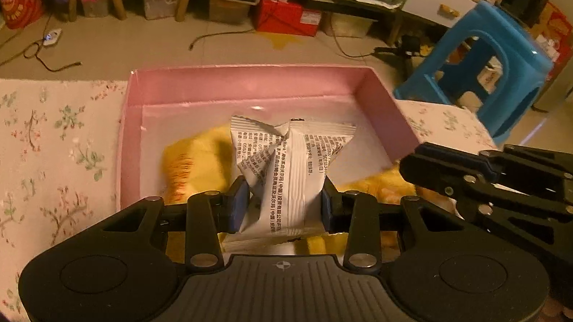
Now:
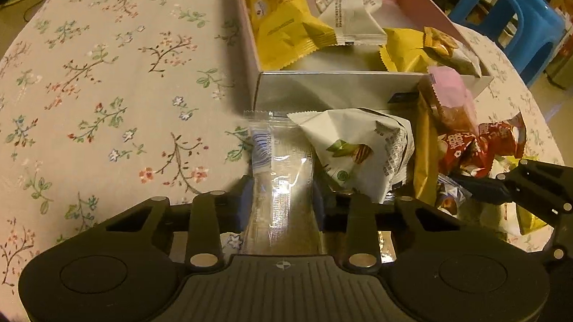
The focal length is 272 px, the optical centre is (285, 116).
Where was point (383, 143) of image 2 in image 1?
out of view
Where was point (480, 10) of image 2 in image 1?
[461, 47]
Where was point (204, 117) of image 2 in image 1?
hidden
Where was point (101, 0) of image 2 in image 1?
[11, 120]
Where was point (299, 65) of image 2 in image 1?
hidden
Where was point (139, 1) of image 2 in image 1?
[43, 129]
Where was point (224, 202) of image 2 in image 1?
on the gripper
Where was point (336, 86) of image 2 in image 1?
hidden
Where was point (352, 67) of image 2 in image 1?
hidden
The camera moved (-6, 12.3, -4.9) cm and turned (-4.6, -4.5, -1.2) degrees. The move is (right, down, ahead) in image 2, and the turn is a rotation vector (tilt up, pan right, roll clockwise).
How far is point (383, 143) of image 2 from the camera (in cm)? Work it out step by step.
Same point in image 1: out of view, so can't triangulate
Depth ≈ 14.5 cm
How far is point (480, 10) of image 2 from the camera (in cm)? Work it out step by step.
Same point in image 1: (461, 47)
Lens distortion: too large to triangulate
Depth ≈ 108.2 cm
